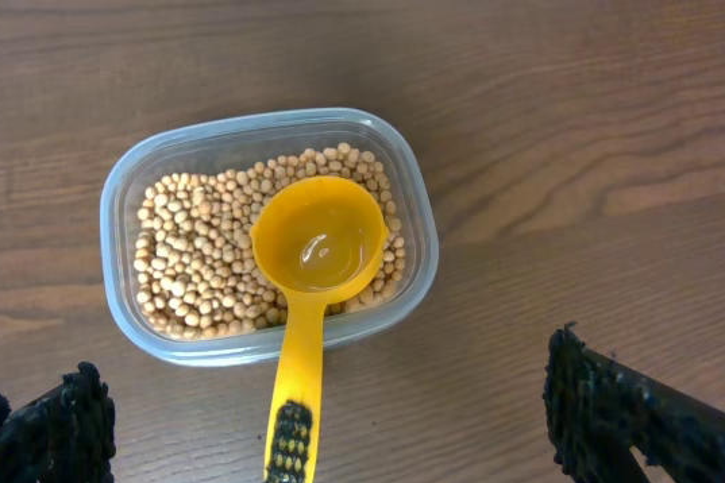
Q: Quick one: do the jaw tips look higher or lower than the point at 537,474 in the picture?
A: higher
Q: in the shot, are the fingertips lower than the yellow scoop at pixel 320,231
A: yes
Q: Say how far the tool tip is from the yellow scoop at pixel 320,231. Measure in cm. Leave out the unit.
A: 14.7
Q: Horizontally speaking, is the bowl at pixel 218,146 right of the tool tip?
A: no
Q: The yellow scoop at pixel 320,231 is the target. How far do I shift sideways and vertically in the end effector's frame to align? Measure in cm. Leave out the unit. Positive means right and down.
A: 0.4, 2.2
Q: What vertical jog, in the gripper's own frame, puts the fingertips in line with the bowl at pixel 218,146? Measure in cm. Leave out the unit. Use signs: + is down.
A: -2.0
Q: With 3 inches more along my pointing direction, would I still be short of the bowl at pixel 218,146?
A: yes
